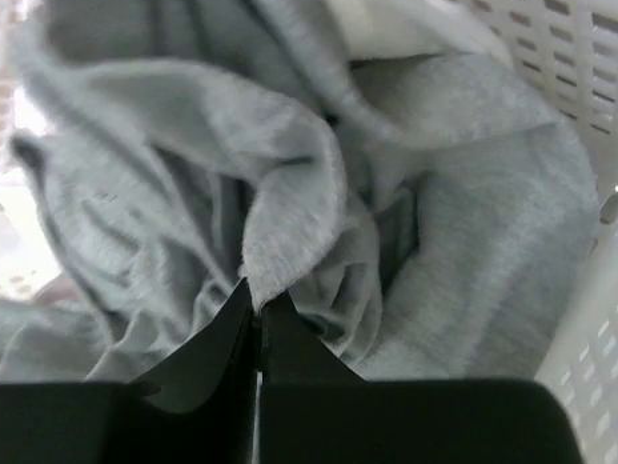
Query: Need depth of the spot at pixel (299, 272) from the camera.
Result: ~13.0 centimetres
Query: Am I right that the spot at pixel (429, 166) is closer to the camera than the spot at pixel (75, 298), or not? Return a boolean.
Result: True
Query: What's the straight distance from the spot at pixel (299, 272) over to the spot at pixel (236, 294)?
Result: ~1.6 centimetres
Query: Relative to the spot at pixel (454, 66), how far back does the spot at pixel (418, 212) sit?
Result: ~6.5 centimetres
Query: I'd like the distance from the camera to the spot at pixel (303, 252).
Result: ~12.9 centimetres
